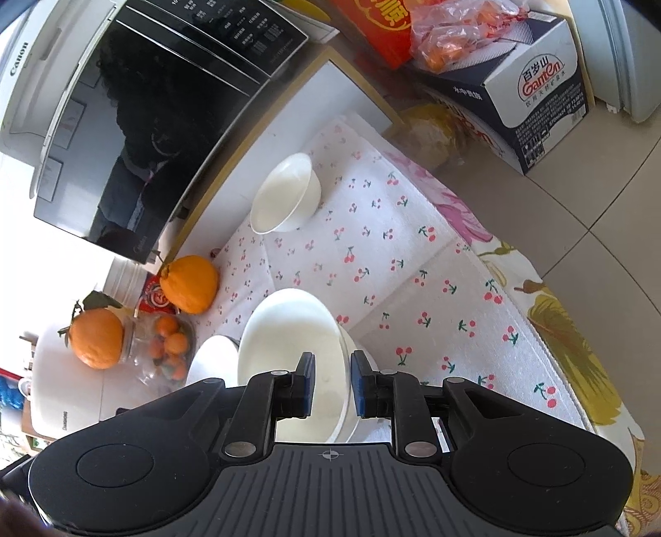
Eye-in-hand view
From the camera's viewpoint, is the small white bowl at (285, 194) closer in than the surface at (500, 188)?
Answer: Yes.
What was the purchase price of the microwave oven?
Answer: The price of the microwave oven cannot be determined from the photo.
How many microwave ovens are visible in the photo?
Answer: One microwave
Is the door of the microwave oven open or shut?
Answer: It is shut
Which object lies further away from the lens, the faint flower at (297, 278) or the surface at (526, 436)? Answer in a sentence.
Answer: Between the faint flower at (297, 278) and the surface at (526, 436), the more distant from the lens is the faint flower at (297, 278).
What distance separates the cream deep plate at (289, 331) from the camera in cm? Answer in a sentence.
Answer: Relative to the camera, the cream deep plate at (289, 331) sits at a depth of 19.5 cm.
